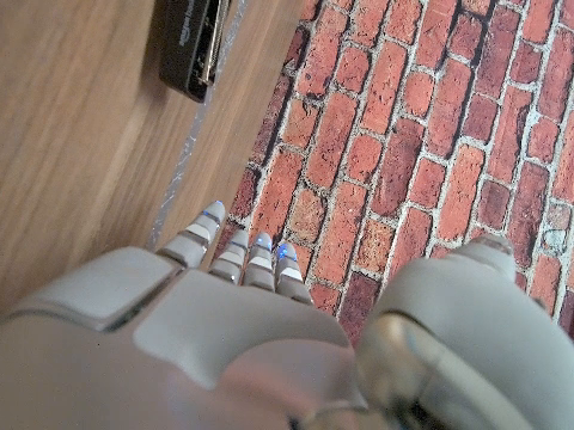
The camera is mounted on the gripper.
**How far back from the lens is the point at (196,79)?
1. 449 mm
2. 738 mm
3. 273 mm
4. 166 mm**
4

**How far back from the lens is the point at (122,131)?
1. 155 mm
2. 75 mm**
1

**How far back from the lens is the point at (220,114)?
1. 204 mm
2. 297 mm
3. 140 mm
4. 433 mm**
2

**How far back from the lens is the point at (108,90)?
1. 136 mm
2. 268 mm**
1

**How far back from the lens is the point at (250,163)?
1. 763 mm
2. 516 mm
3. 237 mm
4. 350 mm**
2

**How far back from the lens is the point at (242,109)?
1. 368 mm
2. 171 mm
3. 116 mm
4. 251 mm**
1

